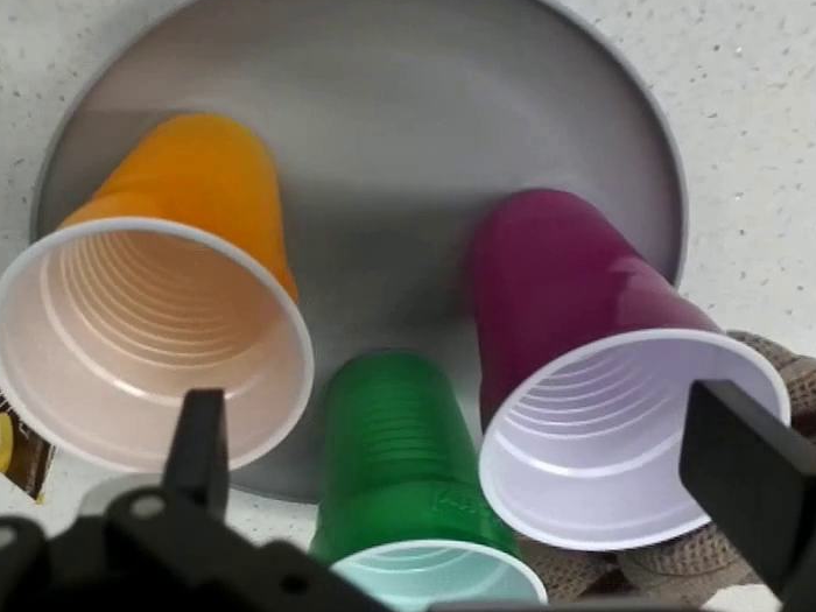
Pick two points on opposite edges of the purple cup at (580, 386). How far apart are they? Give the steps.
Actual size ≈ 8.6 cm
Opposite edges: (485, 494), (671, 286)
Apparent size = √((671 - 485)² + (494 - 286)²) = 279 px
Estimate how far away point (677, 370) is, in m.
0.29
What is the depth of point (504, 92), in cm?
31.3
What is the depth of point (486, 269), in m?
0.33
